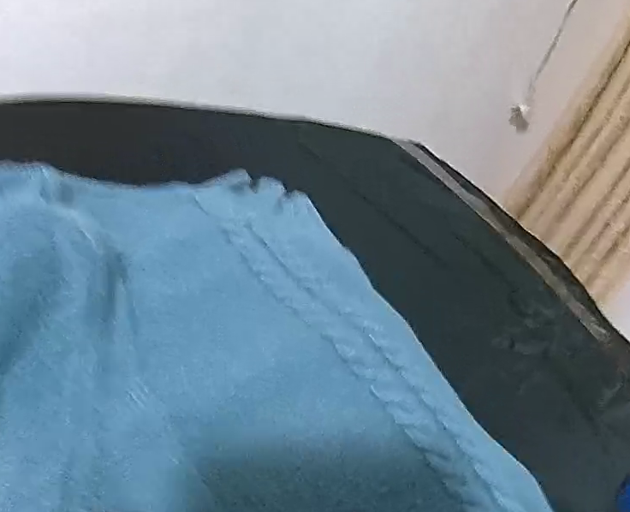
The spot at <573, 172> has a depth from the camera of 111.4 cm.
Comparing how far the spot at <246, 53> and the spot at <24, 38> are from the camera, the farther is the spot at <246, 53>.
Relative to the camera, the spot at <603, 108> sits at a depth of 107.5 cm.
